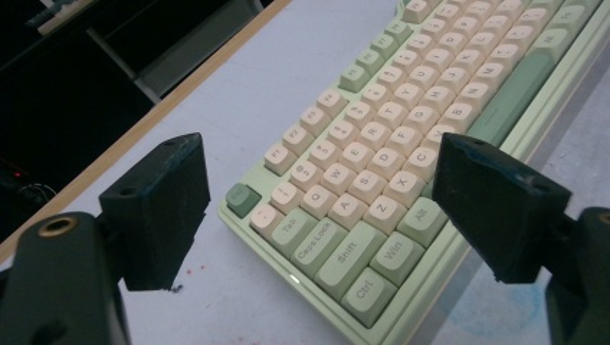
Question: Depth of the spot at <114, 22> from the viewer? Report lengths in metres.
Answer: 1.340

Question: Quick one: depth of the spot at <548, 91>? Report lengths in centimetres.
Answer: 17.8

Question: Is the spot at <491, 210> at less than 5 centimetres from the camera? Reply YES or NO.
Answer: NO

